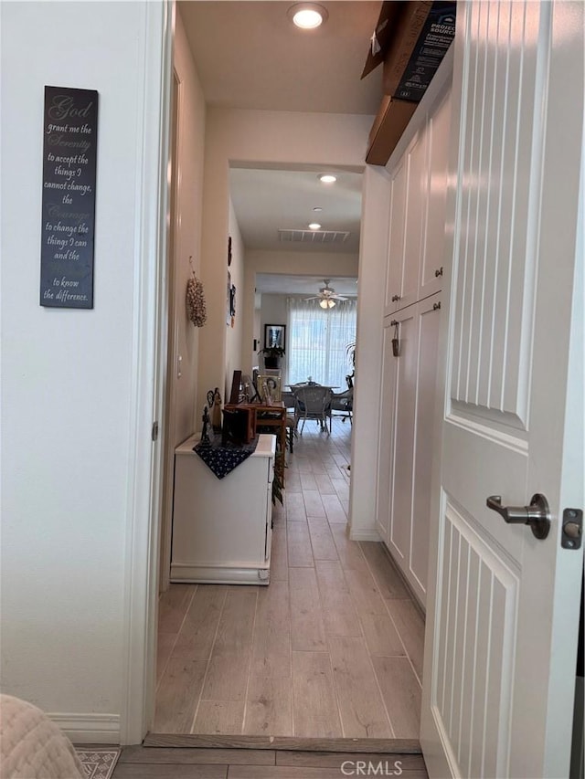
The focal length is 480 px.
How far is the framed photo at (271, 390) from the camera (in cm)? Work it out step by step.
Edges: (270, 374), (270, 405)
Actual span ~ 37.4 cm
Span in the image = 405 - 374 = 31 px
Distance from the camera = focal length * actual span / span in the image = 480 * 37.4 / 31 = 579.1 cm
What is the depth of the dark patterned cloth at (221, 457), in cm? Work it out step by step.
Edges: (192, 449), (255, 449)
Actual span ~ 30.7 cm
Span in the image = 255 - 192 = 63 px
Distance from the camera = focal length * actual span / span in the image = 480 * 30.7 / 63 = 233.9 cm
